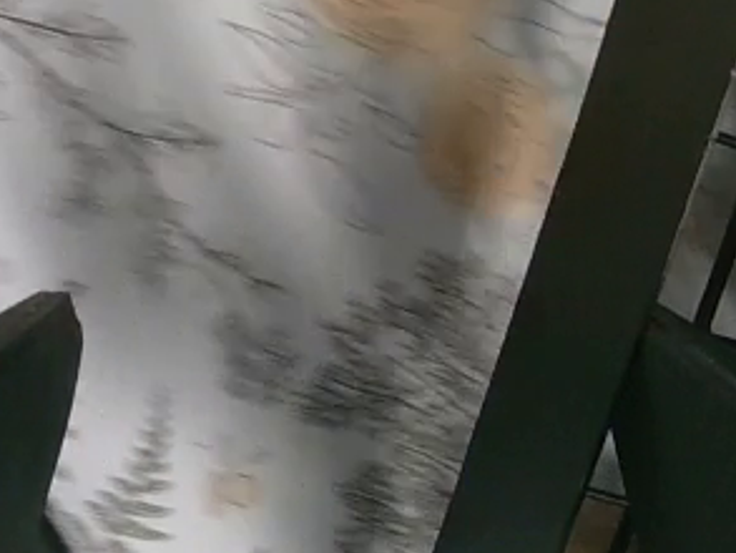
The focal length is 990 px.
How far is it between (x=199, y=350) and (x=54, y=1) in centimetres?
7.5

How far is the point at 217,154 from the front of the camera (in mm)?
192

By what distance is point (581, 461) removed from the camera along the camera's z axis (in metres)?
0.128

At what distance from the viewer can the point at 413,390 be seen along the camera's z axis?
210 millimetres

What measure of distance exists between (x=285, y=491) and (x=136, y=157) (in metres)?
0.078

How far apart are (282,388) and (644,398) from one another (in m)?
0.095

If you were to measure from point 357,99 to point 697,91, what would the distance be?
0.091 meters

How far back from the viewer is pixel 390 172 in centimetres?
19.6

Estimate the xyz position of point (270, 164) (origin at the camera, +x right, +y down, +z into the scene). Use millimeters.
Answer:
(-19, -22, 193)

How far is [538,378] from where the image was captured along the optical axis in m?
0.126

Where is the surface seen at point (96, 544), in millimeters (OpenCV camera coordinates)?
(-58, 57, 215)

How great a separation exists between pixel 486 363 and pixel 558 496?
0.081 meters

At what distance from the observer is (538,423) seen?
12.7cm

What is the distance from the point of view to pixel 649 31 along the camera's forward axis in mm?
109

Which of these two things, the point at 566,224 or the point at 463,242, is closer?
the point at 566,224

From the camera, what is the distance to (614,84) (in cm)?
11.2

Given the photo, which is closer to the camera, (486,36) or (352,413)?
(486,36)

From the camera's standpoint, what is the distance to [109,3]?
181 mm

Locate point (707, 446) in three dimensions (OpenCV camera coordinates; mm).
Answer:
(36, 18, 108)

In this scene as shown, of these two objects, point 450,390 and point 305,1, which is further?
point 450,390

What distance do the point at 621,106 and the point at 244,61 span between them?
0.307 feet

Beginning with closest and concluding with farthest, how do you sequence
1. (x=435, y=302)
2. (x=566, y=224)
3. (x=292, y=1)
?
(x=566, y=224), (x=292, y=1), (x=435, y=302)

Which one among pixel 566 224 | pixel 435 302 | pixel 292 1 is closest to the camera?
pixel 566 224
